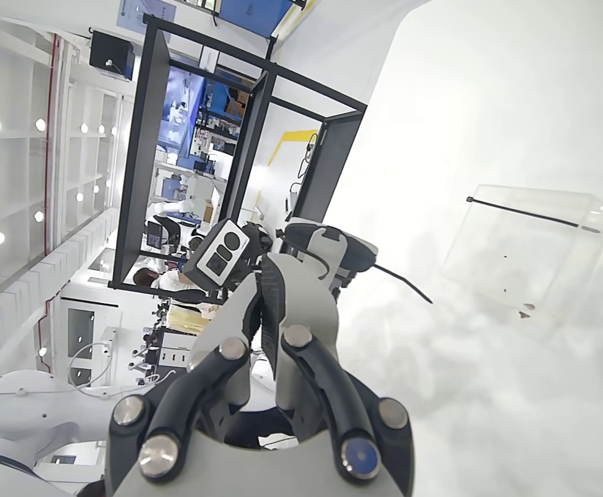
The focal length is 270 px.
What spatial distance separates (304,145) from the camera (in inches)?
87.53

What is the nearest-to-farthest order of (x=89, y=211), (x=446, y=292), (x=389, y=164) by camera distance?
(x=446, y=292), (x=389, y=164), (x=89, y=211)

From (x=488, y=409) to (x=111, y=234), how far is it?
5724mm

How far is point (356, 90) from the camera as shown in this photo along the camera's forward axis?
70.82 inches

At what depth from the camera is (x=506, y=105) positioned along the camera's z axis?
293 mm

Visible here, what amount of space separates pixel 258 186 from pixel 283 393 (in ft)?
11.17

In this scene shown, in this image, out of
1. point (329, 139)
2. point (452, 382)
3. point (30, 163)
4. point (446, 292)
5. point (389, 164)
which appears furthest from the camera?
point (30, 163)

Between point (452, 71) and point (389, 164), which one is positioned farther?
point (389, 164)

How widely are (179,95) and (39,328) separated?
3725mm

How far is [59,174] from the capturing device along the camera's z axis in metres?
3.43

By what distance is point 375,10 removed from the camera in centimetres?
179.9

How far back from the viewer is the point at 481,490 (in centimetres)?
23.9

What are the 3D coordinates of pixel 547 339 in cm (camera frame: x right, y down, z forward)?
(19.7, 7.3, 22.6)

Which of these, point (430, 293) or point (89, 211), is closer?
point (430, 293)

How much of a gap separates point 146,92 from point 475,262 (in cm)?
80.2

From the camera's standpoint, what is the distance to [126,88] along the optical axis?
371.2cm

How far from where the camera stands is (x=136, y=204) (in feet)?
2.61

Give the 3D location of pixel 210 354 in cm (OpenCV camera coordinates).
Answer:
(-2.7, 3.2, 8.0)

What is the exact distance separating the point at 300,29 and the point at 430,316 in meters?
4.09

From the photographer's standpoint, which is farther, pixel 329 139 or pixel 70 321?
pixel 70 321

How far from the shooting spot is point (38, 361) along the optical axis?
3382 mm

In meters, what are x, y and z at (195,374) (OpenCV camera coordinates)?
(-0.029, 0.035, 0.073)

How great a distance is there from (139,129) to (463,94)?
0.72 m
